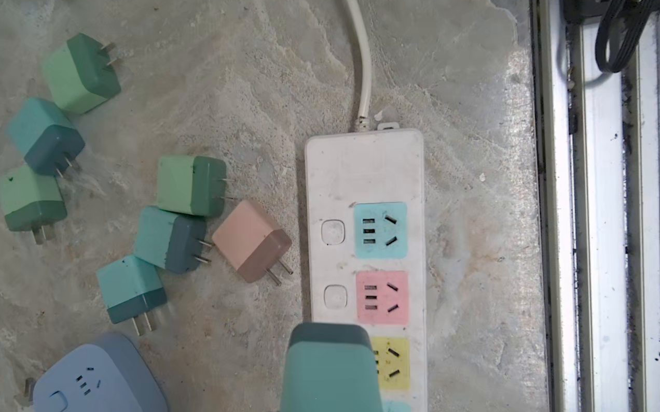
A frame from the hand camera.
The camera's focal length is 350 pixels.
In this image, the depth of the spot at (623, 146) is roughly 0.238 m.
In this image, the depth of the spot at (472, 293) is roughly 0.250 m.
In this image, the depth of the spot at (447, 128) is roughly 0.253 m.
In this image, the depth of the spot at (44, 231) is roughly 0.313 m.
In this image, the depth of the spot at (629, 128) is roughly 0.238 m.
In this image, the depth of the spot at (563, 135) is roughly 0.238 m.
